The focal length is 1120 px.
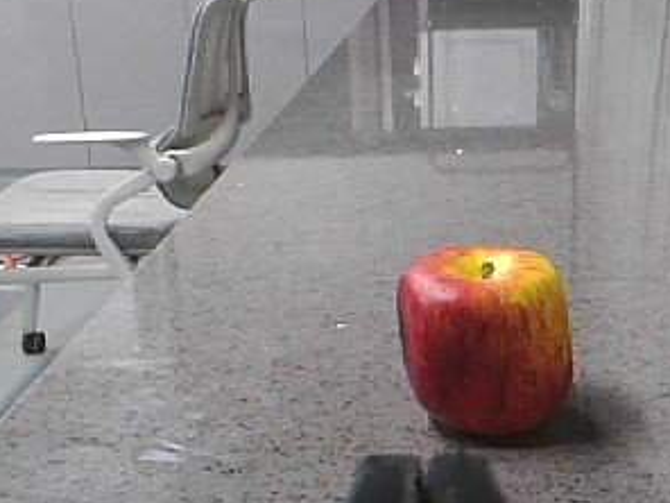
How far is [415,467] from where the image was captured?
11.9 centimetres

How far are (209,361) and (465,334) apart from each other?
0.497 ft

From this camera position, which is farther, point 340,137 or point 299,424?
point 340,137

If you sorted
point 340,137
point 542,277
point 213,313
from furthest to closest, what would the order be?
point 340,137, point 213,313, point 542,277

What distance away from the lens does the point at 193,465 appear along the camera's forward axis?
0.419 m

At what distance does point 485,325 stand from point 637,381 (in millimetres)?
101

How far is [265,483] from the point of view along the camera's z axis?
15.85 inches

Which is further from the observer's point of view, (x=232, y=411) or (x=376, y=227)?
(x=376, y=227)

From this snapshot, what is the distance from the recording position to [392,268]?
0.630 metres

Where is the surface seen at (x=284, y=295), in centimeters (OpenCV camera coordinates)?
(-2.7, 2.3, 59.5)

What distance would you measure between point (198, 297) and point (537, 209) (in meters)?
0.246

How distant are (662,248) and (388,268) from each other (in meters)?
0.160

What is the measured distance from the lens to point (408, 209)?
745 millimetres

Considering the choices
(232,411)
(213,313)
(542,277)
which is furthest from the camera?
(213,313)

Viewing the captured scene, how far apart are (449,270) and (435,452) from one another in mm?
69

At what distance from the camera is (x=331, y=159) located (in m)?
0.907

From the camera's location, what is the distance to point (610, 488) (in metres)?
0.384

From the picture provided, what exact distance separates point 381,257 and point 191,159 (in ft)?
5.222

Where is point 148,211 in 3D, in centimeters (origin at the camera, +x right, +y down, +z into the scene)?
(-37.2, -8.0, 229.4)

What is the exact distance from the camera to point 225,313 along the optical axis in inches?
22.60

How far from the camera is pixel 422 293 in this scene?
421 millimetres

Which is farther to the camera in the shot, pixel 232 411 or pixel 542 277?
pixel 232 411

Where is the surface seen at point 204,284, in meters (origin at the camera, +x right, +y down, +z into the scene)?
(-0.071, 0.018, 0.624)
